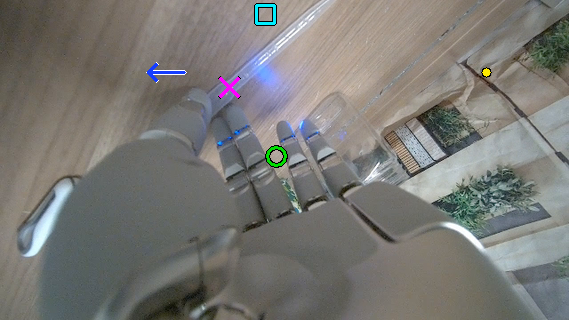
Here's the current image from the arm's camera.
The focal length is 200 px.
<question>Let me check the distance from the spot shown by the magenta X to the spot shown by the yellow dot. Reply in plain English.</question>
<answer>The actual distance between the spot shown by the magenta X and the spot shown by the yellow dot is close to 640 millimeters.</answer>
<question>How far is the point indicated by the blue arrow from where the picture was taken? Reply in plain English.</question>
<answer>In this image, the depth of the point indicated by the blue arrow is roughly 109 millimeters.</answer>
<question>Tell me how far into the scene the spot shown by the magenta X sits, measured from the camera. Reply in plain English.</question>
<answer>From the lens, the spot shown by the magenta X is about 140 millimeters away.</answer>
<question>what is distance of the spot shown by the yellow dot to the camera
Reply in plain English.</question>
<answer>The spot shown by the yellow dot is at a depth of 472 millimeters.</answer>
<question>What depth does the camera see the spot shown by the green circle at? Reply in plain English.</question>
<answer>By my estimate, the spot shown by the green circle is 311 millimeters from the camera.</answer>
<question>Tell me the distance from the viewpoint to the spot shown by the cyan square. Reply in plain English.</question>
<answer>The distance between the lens and the spot shown by the cyan square is 120 millimeters.</answer>
